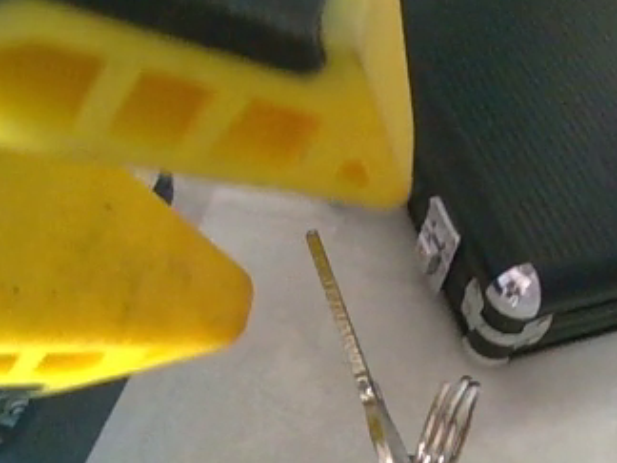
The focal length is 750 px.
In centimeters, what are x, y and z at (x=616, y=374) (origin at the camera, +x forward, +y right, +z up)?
(32.6, 14.0, -6.5)

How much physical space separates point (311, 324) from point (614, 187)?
144 mm

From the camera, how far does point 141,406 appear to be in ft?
0.998

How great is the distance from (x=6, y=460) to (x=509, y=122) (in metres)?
0.231

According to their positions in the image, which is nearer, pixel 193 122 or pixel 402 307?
pixel 193 122

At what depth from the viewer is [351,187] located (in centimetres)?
8.9

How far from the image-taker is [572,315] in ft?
0.961

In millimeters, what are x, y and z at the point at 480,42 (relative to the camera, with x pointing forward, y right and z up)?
(358, 84, 92)

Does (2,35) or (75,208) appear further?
(75,208)

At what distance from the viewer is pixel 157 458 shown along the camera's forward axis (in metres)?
0.292

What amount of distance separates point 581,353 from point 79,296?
26.7 centimetres

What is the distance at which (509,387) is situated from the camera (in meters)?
0.319

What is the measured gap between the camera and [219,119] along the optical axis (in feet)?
0.234

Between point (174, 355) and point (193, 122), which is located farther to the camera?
point (174, 355)

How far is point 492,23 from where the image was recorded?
36.9cm

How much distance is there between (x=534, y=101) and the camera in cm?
33.6

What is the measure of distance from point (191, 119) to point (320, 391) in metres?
0.254

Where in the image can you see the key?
(358,353)
